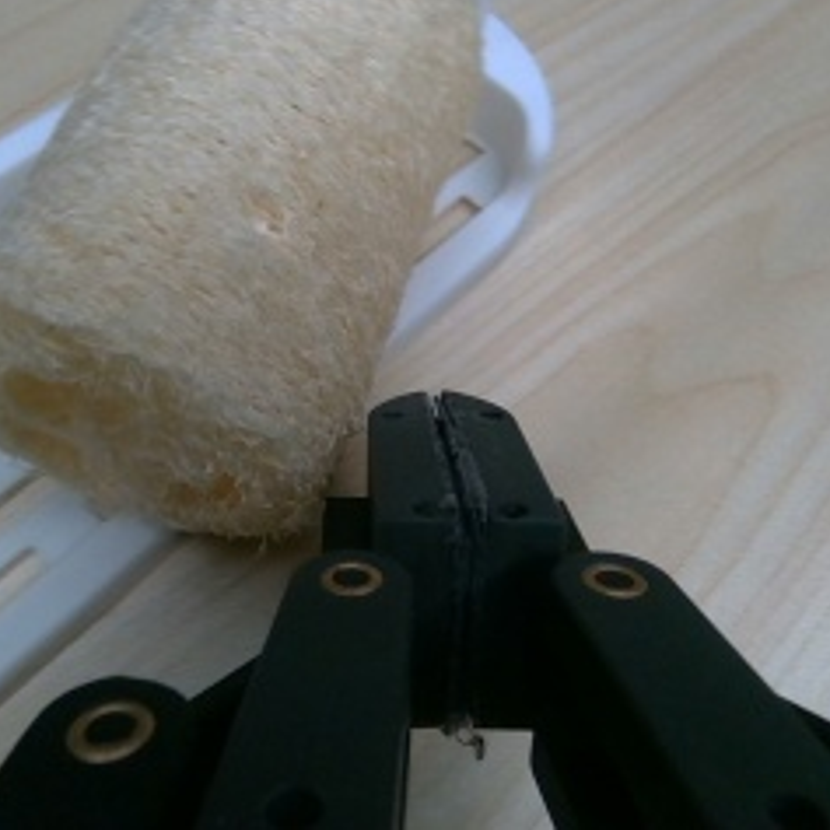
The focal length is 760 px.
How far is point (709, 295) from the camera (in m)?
0.140
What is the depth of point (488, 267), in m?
0.136
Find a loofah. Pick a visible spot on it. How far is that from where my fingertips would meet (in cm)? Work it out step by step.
Where the fingertips would meet: at (432, 460), depth ≈ 11.4 cm
Loofah: at (211, 253), depth ≈ 8.8 cm
Forward = object depth - fingertip depth = 8.8 - 11.4 = -2.6 cm
Right of the fingertips ≈ -2.8 cm
Down from the fingertips ≈ -2.6 cm
Straight-line distance = √(forward² + right² + down²) = √((-2.6)² + (-2.8)² + (-2.6)²) = 4.6 cm
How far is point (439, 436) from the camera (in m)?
0.094
